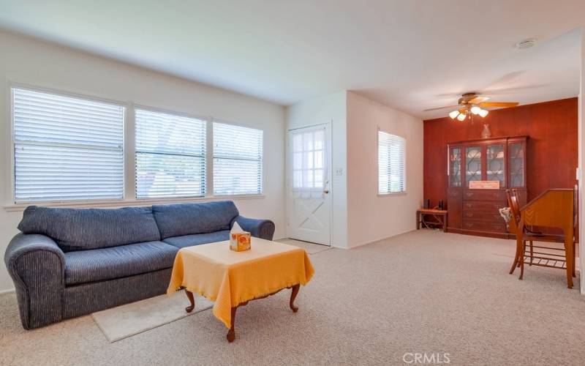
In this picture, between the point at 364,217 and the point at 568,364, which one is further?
the point at 364,217

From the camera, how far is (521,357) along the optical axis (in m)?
1.89

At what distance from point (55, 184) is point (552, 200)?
552cm

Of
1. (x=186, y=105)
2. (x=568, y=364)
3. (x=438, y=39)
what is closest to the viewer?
(x=568, y=364)

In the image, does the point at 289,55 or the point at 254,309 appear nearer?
the point at 254,309

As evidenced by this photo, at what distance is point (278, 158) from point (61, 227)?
11.9 feet

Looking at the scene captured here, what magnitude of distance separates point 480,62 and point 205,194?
4220 millimetres

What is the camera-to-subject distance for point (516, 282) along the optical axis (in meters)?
3.27

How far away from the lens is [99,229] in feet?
10.2

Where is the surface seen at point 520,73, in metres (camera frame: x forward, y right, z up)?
(4.17, 3.19, 1.53)

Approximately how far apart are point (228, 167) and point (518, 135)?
5.77 m

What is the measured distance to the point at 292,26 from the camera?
292 centimetres

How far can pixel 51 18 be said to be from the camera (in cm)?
276

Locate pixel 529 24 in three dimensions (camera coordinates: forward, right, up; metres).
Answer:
(2.88, 2.29, 1.53)

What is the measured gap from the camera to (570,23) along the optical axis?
2865 millimetres

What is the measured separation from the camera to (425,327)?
227cm

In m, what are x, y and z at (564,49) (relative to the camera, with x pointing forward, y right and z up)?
(3.44, 3.15, 1.54)

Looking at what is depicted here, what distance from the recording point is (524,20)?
2.80m

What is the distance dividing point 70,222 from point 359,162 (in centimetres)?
415

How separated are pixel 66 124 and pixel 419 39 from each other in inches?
159

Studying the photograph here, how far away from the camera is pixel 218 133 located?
15.9 ft

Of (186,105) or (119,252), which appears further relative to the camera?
(186,105)

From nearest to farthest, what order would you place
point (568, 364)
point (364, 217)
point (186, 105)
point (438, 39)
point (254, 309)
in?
1. point (568, 364)
2. point (254, 309)
3. point (438, 39)
4. point (186, 105)
5. point (364, 217)
